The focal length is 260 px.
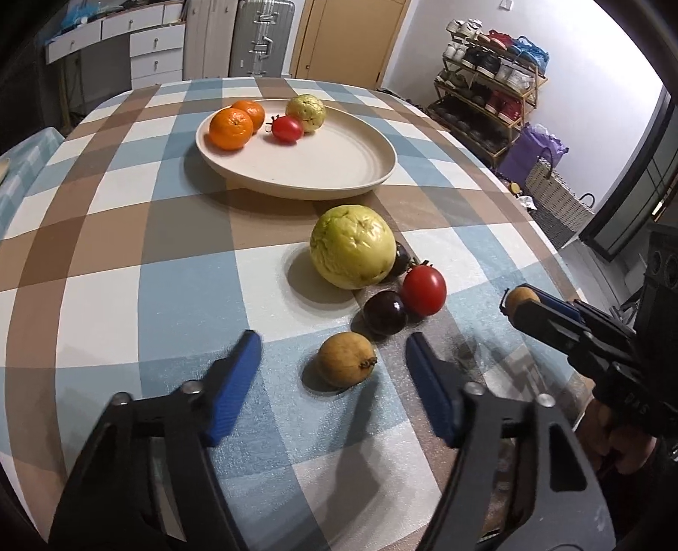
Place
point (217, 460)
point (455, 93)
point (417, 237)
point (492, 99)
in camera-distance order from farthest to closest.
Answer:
point (455, 93) → point (492, 99) → point (417, 237) → point (217, 460)

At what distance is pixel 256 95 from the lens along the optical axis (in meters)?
0.34

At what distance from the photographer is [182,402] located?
6.4 centimetres

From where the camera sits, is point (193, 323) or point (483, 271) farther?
point (483, 271)

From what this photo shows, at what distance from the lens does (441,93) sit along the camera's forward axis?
1.55m

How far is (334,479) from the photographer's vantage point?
0.10 m

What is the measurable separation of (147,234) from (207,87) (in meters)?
0.37

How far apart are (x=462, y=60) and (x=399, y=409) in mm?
1867

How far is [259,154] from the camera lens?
0.22 m

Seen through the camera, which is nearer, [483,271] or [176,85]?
[483,271]

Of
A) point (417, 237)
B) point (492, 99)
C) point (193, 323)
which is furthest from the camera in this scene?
point (492, 99)

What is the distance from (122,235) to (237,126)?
136mm

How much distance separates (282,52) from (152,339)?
6.049 feet

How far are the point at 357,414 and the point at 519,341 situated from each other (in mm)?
152

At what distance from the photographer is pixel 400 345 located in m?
0.15

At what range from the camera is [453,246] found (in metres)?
0.22

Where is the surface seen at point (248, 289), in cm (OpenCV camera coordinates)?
(-5.2, 0.8, 14.6)

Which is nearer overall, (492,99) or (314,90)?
(314,90)

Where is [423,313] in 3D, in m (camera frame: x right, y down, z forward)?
(0.050, 0.023, 0.150)

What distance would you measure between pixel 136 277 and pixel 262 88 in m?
0.41

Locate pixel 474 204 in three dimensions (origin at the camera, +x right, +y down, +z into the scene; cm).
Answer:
(16.9, -8.6, 28.7)

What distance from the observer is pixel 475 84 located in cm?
123.5

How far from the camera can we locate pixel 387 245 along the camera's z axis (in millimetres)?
137
